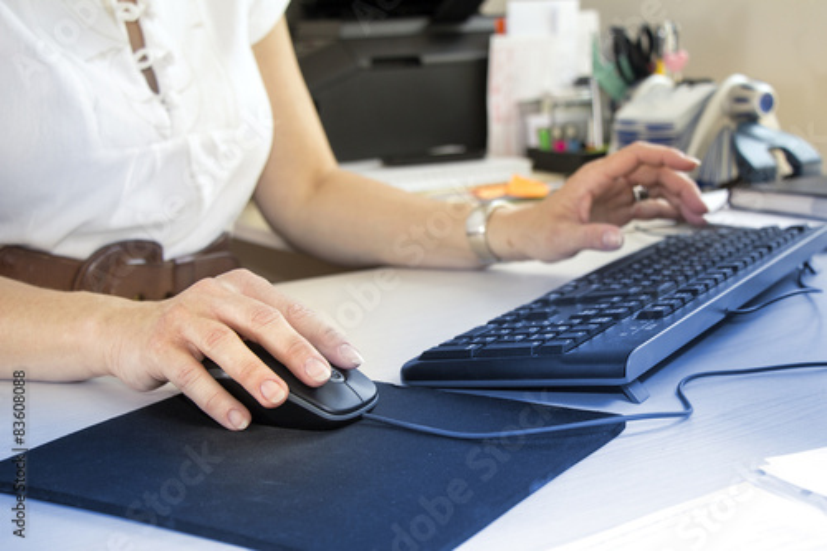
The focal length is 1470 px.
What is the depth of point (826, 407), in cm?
93.7
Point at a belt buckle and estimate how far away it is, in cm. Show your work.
Position in the image: (124, 270)
Edge pixels: (75, 277), (162, 265)
Apparent size = sqrt((162 - 75)^2 + (277 - 265)^2) = 88 px
Real size ≈ 7.5 cm
Distance from the camera = focal length * real size / apparent size = 1470 * 7.5 / 88 = 125.3 cm
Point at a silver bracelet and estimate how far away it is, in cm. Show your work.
Position in the image: (482, 230)
Edge pixels: (482, 263), (483, 204)
Apparent size = sqrt((483 - 482)^2 + (263 - 204)^2) = 59 px
Real size ≈ 5.2 cm
Distance from the camera = focal length * real size / apparent size = 1470 * 5.2 / 59 = 129.6 cm
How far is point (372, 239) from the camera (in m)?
1.357
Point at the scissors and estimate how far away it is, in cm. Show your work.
Position in the image: (634, 53)
Edge pixels: (635, 81), (640, 25)
Apparent size = sqrt((640 - 635)^2 + (81 - 25)^2) = 56 px
Real size ≈ 6.8 cm
Distance from the camera = focal length * real size / apparent size = 1470 * 6.8 / 56 = 178.5 cm
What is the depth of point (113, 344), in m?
1.000
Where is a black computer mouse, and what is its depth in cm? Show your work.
Position in the image: (305, 397)
Edge pixels: (207, 369), (374, 404)
Apparent size = sqrt((374 - 207)^2 + (404 - 369)^2) = 171 px
Real size ≈ 10.8 cm
Distance from the camera = focal length * real size / apparent size = 1470 * 10.8 / 171 = 92.8 cm
